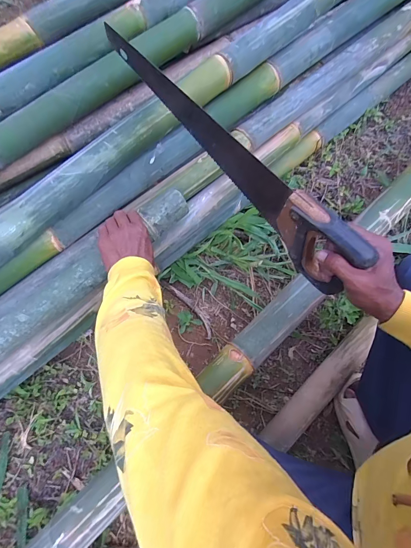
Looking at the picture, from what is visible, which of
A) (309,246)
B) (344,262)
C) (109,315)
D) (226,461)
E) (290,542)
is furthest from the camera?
(309,246)

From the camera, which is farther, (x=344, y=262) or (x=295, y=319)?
(x=295, y=319)

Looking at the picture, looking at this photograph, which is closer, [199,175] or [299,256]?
[299,256]

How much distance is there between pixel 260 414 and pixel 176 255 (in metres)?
0.381

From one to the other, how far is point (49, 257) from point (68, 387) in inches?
11.09

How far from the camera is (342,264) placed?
0.356 metres

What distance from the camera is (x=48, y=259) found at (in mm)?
525

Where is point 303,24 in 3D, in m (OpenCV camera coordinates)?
(0.190, -0.485, 0.592)

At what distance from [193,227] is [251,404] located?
39.3cm

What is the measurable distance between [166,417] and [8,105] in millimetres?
629

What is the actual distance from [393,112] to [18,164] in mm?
936

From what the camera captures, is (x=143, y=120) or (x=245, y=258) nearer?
(x=143, y=120)

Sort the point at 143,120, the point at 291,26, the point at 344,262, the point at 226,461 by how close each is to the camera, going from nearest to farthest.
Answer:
the point at 226,461 < the point at 344,262 < the point at 143,120 < the point at 291,26

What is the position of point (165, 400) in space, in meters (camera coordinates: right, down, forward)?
(-0.027, 0.086, 0.206)

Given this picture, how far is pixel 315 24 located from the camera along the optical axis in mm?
616

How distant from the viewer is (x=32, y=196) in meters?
0.450

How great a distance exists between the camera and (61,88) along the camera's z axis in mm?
542

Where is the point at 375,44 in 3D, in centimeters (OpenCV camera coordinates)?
(37.8, -51.1, 67.8)

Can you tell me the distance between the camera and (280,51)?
1.954ft

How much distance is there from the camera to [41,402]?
619mm

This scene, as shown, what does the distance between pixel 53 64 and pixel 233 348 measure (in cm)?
60.6

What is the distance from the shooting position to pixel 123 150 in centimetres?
48.7

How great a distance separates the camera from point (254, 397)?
0.649 m
